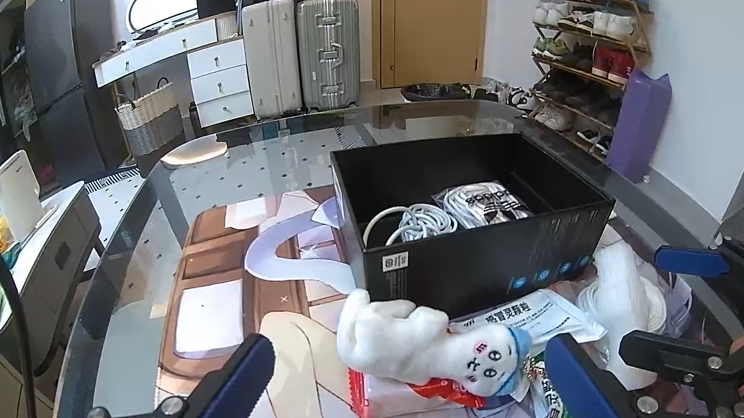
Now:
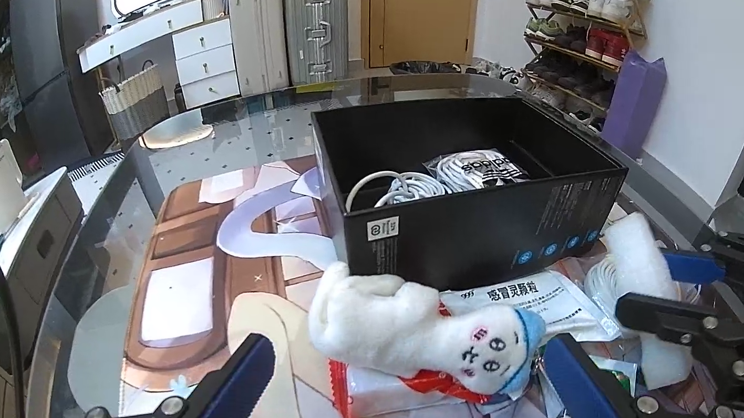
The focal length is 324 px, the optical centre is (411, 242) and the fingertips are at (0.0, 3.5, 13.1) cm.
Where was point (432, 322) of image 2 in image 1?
[443, 339]
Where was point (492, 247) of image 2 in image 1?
[490, 274]
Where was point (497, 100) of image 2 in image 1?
[499, 137]
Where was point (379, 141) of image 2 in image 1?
[391, 176]
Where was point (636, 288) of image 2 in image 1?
[615, 309]
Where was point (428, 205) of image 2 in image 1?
[434, 242]
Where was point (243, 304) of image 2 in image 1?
[270, 322]
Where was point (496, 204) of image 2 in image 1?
[494, 238]
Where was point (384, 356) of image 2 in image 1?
[404, 368]
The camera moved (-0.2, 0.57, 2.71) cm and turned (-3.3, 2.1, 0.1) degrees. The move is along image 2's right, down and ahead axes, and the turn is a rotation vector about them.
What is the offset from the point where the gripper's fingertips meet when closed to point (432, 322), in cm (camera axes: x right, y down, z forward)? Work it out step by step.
Match in image 1: (443, 339)
Lens distortion: small
Without the rotation = (443, 339) rotated by (3.3, -2.1, -0.1) degrees = (431, 319)
Shift in y = 319 - 322 = -3 px, too small to triangulate
Depth by eye ≈ 11.4 cm
Right of the camera = (x - centre x) * depth / focal length = (432 - 411) * 11.4 / 324 = 0.7 cm
Down from the camera = (y - centre y) * depth / focal length = (322 - 242) * 11.4 / 324 = 2.8 cm
Offset = (right, down, depth) - fingertips = (0.7, 2.8, 11.4) - (0.0, 3.5, 13.1) = (0.7, -0.7, -1.7) cm
Between the fingers? yes
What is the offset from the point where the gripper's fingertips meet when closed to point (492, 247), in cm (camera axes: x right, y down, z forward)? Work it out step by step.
Match in image 1: (490, 274)
Lens distortion: small
Without the rotation = (490, 274) rotated by (3.3, -2.1, -0.1) degrees = (477, 255)
Shift in x = 477 - 492 = -15 px
Pixels from centre = 477 - 411 = 66 px
Depth = (focal length * move right - pixels from centre * move ahead) / shift = (324 * (-0.2) - 66 * 2.71) / (-15) = (-64.8 - 178.86) / (-15) = -243.66 / (-15) = 16.2 cm
Right of the camera = (x - centre x) * depth / focal length = (492 - 411) * 16.2 / 324 = 4.0 cm
Down from the camera = (y - centre y) * depth / focal length = (247 - 242) * 16.2 / 324 = 0.2 cm
Offset = (right, down, depth) - fingertips = (4.0, 0.2, 16.2) - (0.0, 3.5, 13.1) = (4.0, -3.3, 3.1) cm
Between the fingers? no
